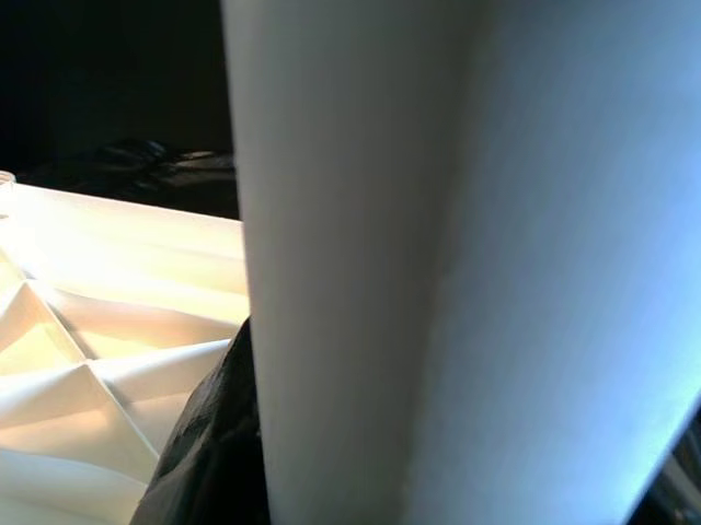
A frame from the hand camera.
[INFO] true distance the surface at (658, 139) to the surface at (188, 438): 2.7 inches
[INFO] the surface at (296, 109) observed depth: 2.0 inches
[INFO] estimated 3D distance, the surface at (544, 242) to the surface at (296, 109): 1.2 inches
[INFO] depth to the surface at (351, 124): 1.9 inches
